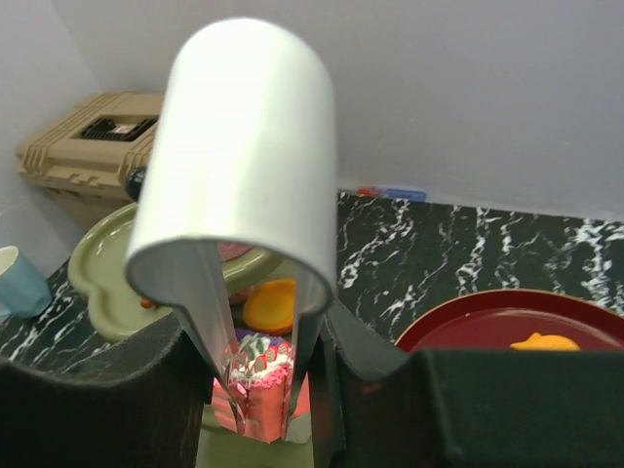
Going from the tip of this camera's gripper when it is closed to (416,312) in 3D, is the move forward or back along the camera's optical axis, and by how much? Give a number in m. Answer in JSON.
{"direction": "forward", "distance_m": 0.401}

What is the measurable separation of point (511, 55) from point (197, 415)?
0.575 m

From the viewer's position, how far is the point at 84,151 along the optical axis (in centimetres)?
63.5

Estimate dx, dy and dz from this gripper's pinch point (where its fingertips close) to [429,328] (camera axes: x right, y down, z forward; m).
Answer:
(0.158, 0.094, 0.369)

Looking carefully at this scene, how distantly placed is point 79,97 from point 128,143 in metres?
0.349

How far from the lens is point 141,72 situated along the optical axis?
2.661 ft

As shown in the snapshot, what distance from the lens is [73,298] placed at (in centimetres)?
71.7

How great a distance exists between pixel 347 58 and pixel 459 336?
41.8 cm

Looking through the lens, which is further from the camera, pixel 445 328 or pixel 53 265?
pixel 53 265

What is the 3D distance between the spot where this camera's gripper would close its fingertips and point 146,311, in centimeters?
19.7

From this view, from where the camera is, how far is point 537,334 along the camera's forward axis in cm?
47.3

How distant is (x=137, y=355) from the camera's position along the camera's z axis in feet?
0.256

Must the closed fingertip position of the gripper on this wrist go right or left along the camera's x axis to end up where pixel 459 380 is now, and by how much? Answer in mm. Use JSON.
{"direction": "right", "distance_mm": 30}

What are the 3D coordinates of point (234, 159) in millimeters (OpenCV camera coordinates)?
(-11, -11, 62)

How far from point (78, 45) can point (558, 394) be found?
39.71 inches

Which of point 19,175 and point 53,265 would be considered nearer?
point 19,175

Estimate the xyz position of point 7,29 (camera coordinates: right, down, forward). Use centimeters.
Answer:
(-53.6, -35.9, 70.6)

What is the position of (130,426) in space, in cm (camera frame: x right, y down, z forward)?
(-2.6, 2.8, 5.8)

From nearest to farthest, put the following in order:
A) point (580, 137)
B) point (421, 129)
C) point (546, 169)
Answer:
point (580, 137)
point (546, 169)
point (421, 129)

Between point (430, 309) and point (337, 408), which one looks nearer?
point (337, 408)

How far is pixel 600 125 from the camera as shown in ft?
1.763

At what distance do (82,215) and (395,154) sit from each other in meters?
0.586

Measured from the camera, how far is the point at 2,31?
2.299 feet

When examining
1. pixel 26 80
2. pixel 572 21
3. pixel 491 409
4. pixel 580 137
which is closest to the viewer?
pixel 491 409

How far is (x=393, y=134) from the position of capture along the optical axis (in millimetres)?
676

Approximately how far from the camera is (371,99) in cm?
65.7

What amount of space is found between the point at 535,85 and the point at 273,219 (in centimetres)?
58.8
